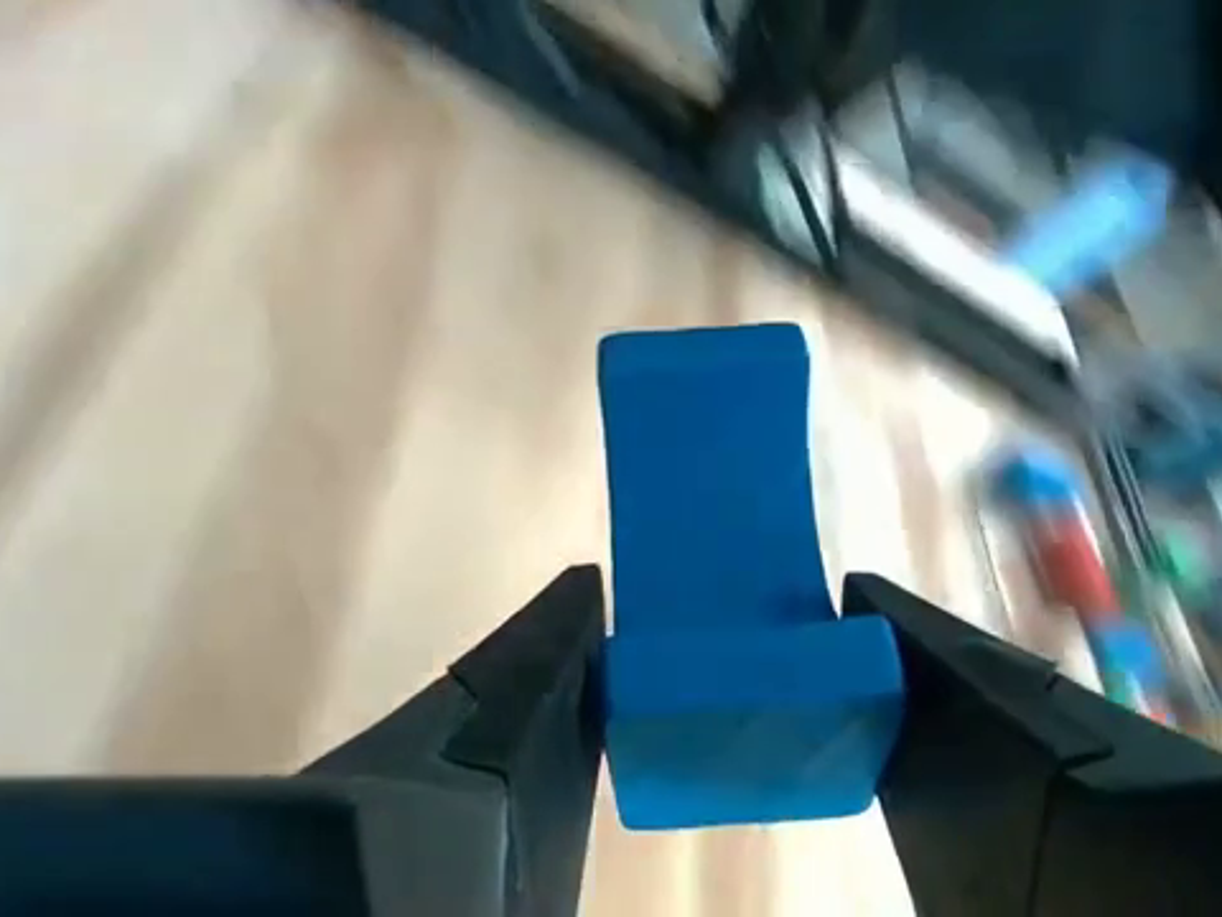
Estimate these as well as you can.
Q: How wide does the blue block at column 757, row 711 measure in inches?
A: 1.2 inches
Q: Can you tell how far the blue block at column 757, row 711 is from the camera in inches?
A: 3.2 inches
